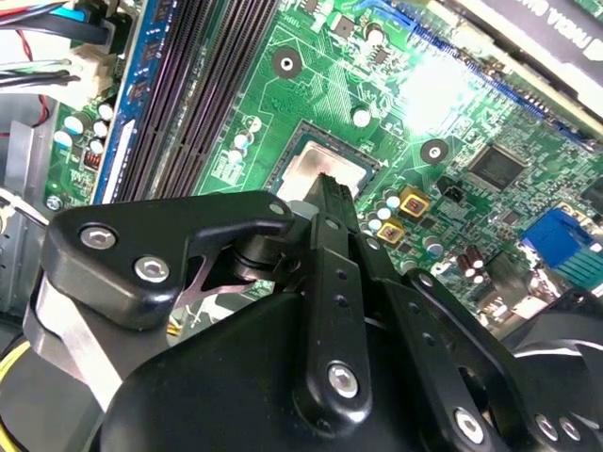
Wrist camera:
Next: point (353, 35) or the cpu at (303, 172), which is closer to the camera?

point (353, 35)

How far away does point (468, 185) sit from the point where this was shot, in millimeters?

176 millimeters

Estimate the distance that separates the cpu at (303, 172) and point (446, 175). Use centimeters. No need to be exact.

7 centimeters

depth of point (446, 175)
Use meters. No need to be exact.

0.17 meters

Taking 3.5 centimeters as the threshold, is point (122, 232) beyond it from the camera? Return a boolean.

true

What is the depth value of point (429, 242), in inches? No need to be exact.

8 inches

